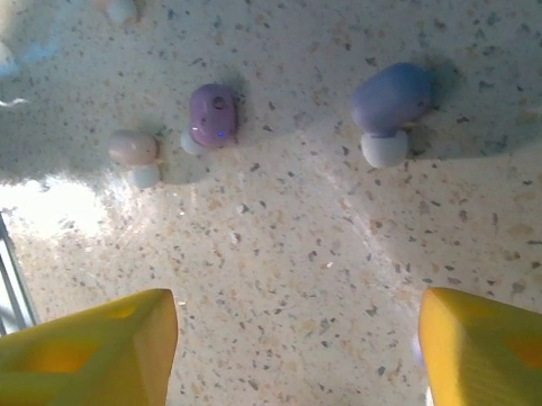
hey which is further back, the lilac earbud located at column 393, row 98 or the pink earbud located at column 134, row 147
the pink earbud
Grasp planning: width of the purple earbud located at column 214, row 115? [cm]
1.6 cm
Quick question, how long is the purple earbud located at column 214, row 115? [cm]
2.4 cm
Please tell me the depth of the purple earbud located at column 214, row 115 as seen from the camera. [cm]
14.6 cm
Taking depth into account, what's the distance between the pink earbud located at column 134, row 147 and the purple earbud located at column 214, row 115? [cm]
4.7 cm
